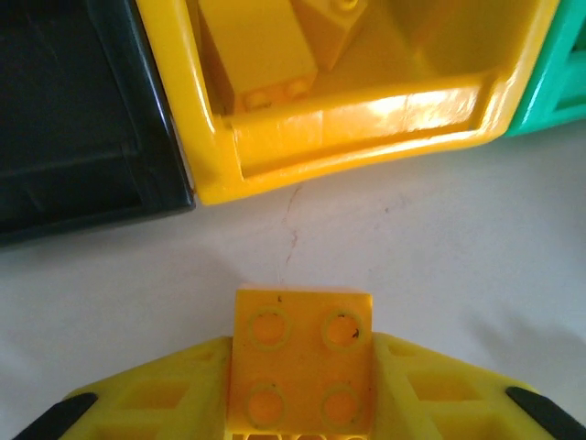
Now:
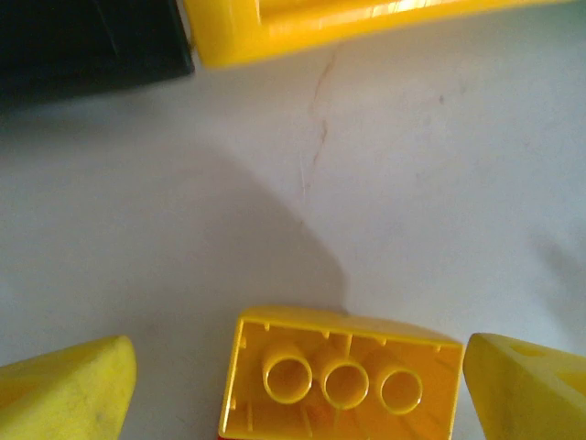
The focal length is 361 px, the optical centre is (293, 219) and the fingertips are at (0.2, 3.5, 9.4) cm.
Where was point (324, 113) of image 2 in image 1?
[295, 223]
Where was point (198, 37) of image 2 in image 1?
[198, 187]
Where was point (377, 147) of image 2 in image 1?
[337, 248]
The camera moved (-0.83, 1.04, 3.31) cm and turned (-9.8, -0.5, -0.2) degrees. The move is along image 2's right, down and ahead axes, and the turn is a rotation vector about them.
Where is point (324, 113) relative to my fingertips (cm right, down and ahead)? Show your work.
Match in image 1: (295, 223)
Lens distortion: small
Without the rotation = (295, 223) rotated by (9.8, 0.5, 0.2) degrees = (298, 161)
Disparity in y = 161 - 113 = 48 px
Pixels from centre = 161 - 219 = -58 px
Depth = (focal length × move down - pixels from centre × move ahead) / disparity = (361 × 1.04 - (-58) × 3.31) / 48 = (375.44 - (-191.98)) / 48 = 567.42 / 48 = 11.8 cm
Right of the camera = (x - centre x) × depth / focal length = (324 - 293) × 11.8 / 361 = 1.0 cm
Down from the camera = (y - centre y) × depth / focal length = (113 - 219) × 11.8 / 361 = -3.5 cm
Offset = (right, down, depth) - fingertips = (1.0, -3.5, 11.8) - (0.2, 3.5, 9.4) = (0.8, -7.0, 2.4) cm
Between the fingers? no
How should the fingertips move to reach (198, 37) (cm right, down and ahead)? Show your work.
Match in image 1: (198, 187)
Lens distortion: small
Without the rotation = (198, 187) rotated by (9.8, 0.5, 0.2) degrees = (199, 123)
Disparity in y = 123 - 37 = 86 px
Pixels from centre = 123 - 219 = -96 px
Depth = (focal length × move down - pixels from centre × move ahead) / disparity = (361 × 1.04 - (-96) × 3.31) / 86 = (375.44 - (-317.76)) / 86 = 693.2 / 86 = 8.1 cm
Right of the camera = (x - centre x) × depth / focal length = (198 - 293) × 8.1 / 361 = -2.1 cm
Down from the camera = (y - centre y) × depth / focal length = (37 - 219) × 8.1 / 361 = -4.1 cm
Offset = (right, down, depth) - fingertips = (-2.1, -4.1, 8.1) - (0.2, 3.5, 9.4) = (-2.3, -7.6, -1.3) cm
Between the fingers? no
